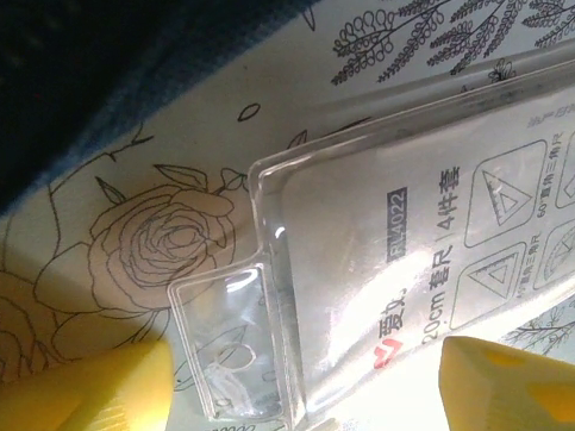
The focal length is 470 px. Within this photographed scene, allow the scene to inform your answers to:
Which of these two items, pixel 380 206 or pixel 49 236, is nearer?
pixel 49 236

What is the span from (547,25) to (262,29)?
0.07m

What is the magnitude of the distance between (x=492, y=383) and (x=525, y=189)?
0.236 ft

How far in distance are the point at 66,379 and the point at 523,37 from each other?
11.2cm

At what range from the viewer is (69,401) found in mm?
73

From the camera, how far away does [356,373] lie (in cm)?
13.0

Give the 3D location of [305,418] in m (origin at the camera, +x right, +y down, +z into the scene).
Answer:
(0.005, 0.055, 0.129)

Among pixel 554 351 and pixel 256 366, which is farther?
pixel 554 351

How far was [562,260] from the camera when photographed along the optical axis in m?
0.16

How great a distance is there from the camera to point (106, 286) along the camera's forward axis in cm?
8.1

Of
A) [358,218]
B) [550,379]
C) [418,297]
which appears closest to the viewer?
[550,379]

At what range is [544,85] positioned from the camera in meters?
0.11

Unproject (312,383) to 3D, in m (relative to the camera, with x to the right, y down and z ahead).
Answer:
(0.007, 0.044, 0.123)

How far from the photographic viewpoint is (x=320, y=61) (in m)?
0.08

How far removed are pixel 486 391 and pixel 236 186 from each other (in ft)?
0.17

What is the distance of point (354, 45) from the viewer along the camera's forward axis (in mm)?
81

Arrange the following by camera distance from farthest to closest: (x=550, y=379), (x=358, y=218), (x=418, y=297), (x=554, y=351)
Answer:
(x=554, y=351), (x=418, y=297), (x=358, y=218), (x=550, y=379)

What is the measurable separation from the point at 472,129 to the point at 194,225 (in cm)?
6.6

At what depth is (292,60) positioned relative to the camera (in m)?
0.08

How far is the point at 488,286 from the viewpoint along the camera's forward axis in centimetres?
14.1

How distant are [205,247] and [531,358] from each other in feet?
0.20

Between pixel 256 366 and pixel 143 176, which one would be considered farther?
pixel 256 366

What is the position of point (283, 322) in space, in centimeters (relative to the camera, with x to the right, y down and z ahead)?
(-0.1, 2.4, 10.7)
